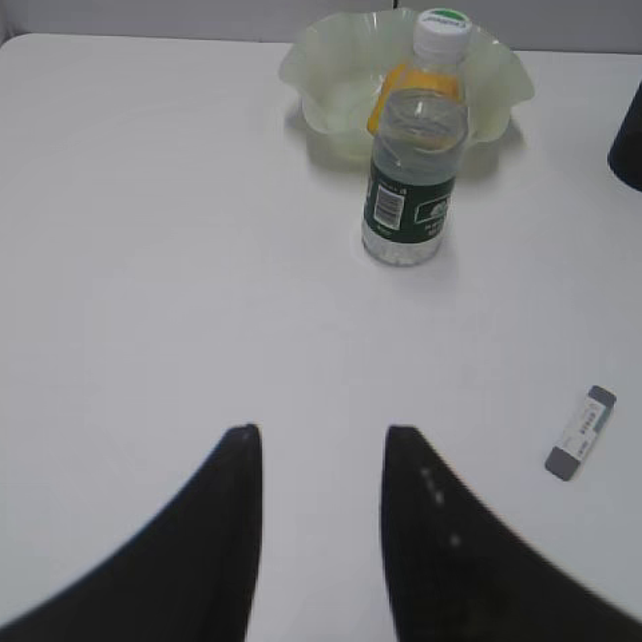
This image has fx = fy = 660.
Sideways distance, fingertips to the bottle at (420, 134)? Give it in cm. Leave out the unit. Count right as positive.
+6.4
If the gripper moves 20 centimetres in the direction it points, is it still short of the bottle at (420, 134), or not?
yep
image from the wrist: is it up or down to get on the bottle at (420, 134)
up
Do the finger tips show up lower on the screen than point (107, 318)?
yep
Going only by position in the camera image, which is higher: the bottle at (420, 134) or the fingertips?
the bottle at (420, 134)
